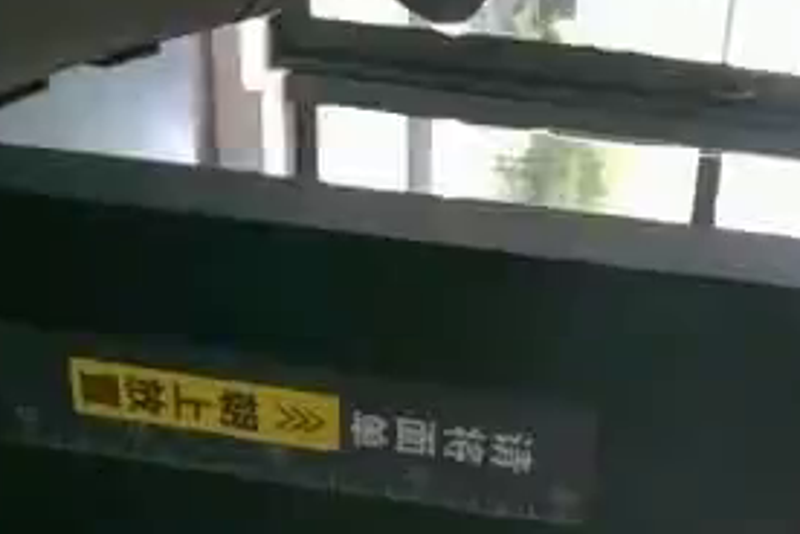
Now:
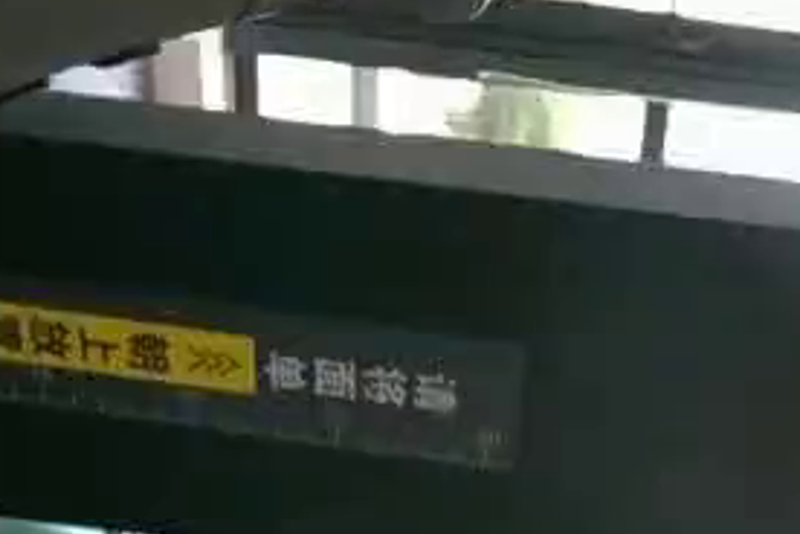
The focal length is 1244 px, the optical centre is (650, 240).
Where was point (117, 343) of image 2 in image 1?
[209, 401]
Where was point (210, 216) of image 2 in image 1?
[292, 279]
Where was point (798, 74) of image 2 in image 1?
out of view
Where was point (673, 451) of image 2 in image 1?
[738, 510]
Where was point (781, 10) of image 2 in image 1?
out of view
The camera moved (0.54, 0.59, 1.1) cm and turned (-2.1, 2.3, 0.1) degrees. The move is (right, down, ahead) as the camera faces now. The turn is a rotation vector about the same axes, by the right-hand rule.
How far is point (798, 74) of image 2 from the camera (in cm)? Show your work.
Same point in image 1: out of view, so can't triangulate
Estimated depth: about 185.6 cm
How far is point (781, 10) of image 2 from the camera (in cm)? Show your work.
Same point in image 1: out of view, so can't triangulate
Estimated depth: about 183.2 cm
